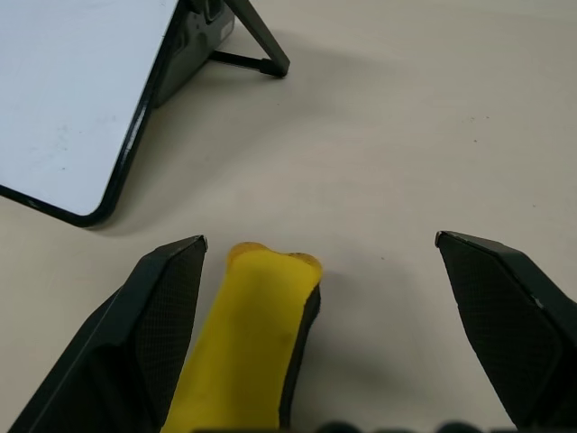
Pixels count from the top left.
Q1. Distance of the surface at (25,224) relative to the eraser located at (242,334)? Give it in mm.
A1. approximately 122 millimeters

Q2. Which of these two is further from the camera: the surface at (347,280), the eraser located at (242,334)?
A2. the surface at (347,280)

Q3. Determine whether the surface at (297,254) or the surface at (282,145) is closer to the camera.
A3. the surface at (297,254)

Q4. From the camera's viewpoint, is the surface at (96,102) closer in than the surface at (184,347)? True or false?
A4. false

Q5. Looking at this photo, what's the depth of the surface at (157,220)? Give it in mm.
A5. approximately 166 millimeters

Q6. What distance separates the surface at (184,347) from the surface at (96,102)? Give it in mm.
A6. approximately 127 millimeters

Q7. Find the distance between the surface at (25,224) and the camera. Give it in mm.
A7. approximately 163 millimeters

